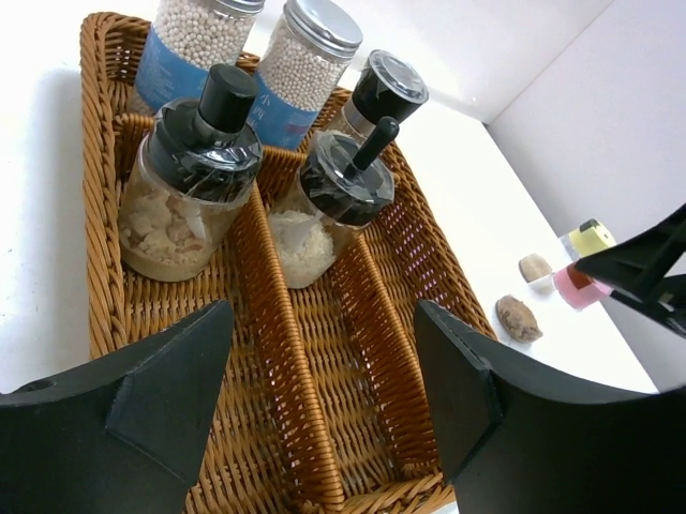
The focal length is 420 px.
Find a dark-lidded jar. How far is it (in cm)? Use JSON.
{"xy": [198, 161], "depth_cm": 20.5}
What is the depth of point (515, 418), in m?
0.064
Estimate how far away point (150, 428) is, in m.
0.086
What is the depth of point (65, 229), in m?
0.271
